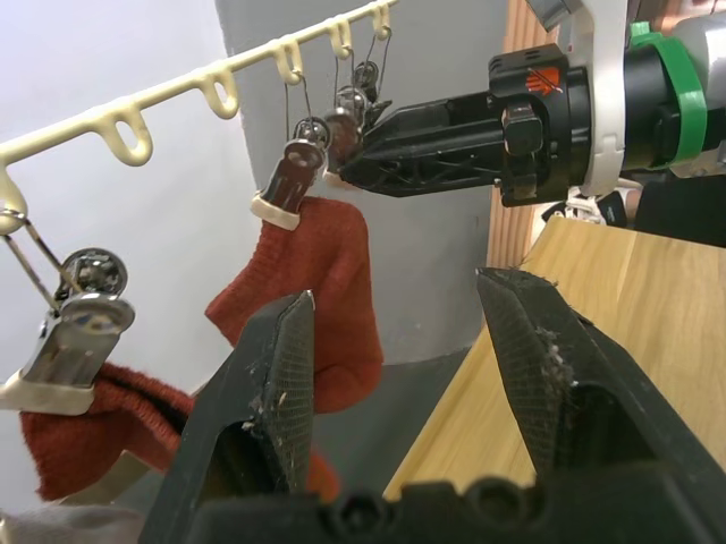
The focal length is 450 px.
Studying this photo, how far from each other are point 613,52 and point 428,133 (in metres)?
0.070

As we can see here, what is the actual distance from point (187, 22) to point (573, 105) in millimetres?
846

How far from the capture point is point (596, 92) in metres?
0.164

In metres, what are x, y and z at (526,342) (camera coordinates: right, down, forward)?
(0.026, 0.013, 0.077)

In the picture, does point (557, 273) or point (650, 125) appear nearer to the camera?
point (650, 125)

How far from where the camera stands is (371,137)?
0.187 metres

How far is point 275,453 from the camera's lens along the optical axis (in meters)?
0.067

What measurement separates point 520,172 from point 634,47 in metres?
0.059

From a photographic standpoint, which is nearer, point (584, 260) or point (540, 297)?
point (540, 297)

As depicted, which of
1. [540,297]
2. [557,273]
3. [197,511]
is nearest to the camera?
[197,511]

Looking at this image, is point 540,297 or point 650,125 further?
point 650,125

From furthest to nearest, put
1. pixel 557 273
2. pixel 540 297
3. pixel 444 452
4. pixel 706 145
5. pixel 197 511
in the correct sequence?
pixel 557 273, pixel 444 452, pixel 706 145, pixel 540 297, pixel 197 511

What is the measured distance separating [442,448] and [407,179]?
0.200 meters

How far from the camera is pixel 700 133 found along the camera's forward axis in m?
0.161

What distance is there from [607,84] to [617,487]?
0.152 metres

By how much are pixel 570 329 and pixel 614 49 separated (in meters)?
0.136

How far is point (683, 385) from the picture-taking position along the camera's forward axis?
0.323m

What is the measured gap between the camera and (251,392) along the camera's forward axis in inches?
2.71

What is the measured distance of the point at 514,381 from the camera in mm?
86

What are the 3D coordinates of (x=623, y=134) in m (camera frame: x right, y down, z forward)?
(0.090, -0.048, 0.167)

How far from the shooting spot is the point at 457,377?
1.150 ft

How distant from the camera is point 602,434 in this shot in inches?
2.62

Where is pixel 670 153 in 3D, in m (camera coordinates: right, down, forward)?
(0.109, -0.041, 0.169)
